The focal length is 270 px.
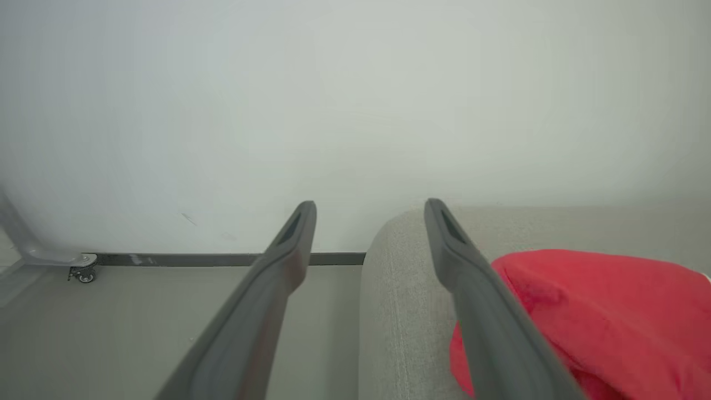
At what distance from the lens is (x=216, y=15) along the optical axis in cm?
47.7

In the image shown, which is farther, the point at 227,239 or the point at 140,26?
the point at 227,239

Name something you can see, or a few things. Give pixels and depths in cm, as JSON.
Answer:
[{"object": "garment", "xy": [582, 311], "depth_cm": 15.1}]

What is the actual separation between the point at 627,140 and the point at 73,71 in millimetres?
1162

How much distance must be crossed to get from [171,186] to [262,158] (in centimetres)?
24.5

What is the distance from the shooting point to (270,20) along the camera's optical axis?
47.9 cm

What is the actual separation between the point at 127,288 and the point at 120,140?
396 mm

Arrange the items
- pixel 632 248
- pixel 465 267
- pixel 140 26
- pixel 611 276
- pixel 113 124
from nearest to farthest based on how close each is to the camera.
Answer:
pixel 465 267
pixel 611 276
pixel 632 248
pixel 140 26
pixel 113 124

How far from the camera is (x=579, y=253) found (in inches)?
8.36

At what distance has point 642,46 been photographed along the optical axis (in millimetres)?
476

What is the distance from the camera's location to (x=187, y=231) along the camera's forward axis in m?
0.725

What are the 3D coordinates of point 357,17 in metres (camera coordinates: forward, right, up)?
(0.474, 0.004, 0.314)

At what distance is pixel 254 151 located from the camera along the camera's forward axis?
23.94 inches

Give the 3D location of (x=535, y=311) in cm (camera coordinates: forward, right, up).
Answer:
(17.3, 11.5, -7.3)

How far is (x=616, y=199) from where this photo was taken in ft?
2.161

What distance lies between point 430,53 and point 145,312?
86.1 cm

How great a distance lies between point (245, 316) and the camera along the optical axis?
0.206 feet

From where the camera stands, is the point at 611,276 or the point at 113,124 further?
the point at 113,124
